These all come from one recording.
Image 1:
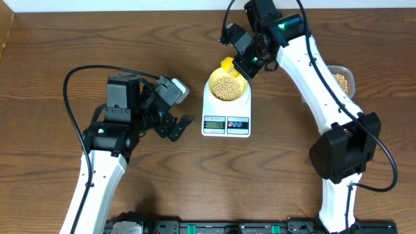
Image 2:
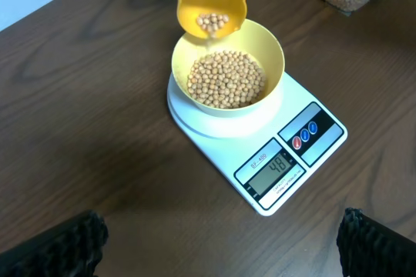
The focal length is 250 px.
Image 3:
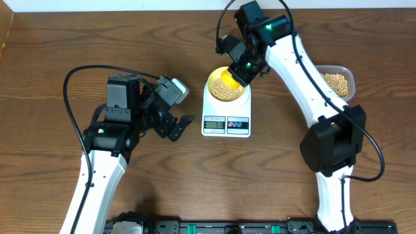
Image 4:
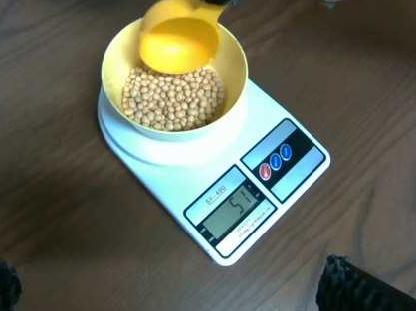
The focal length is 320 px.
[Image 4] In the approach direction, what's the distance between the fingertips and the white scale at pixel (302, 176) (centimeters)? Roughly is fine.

19 centimeters.

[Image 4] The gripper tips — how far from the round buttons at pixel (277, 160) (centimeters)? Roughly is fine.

23 centimeters.

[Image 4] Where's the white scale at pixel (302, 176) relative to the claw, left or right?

Right.

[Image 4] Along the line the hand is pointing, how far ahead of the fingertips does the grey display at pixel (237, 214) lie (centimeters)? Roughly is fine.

17 centimeters.

